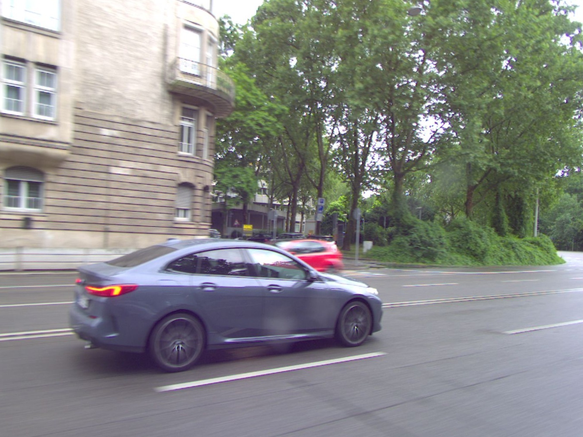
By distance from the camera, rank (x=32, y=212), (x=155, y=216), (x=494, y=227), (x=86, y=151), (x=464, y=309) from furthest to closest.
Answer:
(x=494, y=227)
(x=155, y=216)
(x=86, y=151)
(x=32, y=212)
(x=464, y=309)

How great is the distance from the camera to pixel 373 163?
4782cm

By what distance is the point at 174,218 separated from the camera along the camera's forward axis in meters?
19.4

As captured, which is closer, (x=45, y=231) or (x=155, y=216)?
(x=45, y=231)

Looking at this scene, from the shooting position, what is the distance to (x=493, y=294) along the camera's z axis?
12.3 m

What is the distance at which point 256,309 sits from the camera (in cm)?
518

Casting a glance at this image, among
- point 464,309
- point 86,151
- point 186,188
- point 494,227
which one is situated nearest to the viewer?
point 464,309

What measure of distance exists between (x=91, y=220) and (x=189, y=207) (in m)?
4.68

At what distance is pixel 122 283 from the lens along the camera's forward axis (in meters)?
4.26

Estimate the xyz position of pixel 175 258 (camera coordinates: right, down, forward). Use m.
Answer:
(-1.36, 0.44, 4.86)

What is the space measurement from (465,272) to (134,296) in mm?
19142

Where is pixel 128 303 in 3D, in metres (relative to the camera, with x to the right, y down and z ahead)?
(-1.68, 0.84, 4.20)

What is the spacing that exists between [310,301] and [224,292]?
1466 millimetres

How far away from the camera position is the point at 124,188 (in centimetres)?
1807

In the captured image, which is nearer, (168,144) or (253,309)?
(253,309)

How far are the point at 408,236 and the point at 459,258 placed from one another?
395cm

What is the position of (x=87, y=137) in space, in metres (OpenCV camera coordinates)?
(-8.52, -3.25, 17.16)

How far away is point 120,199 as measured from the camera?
18.0 metres

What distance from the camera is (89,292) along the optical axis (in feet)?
13.2

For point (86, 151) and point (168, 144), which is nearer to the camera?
point (86, 151)

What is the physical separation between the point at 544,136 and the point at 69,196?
1393 inches

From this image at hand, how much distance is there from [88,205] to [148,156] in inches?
134

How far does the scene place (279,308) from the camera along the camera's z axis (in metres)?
5.36
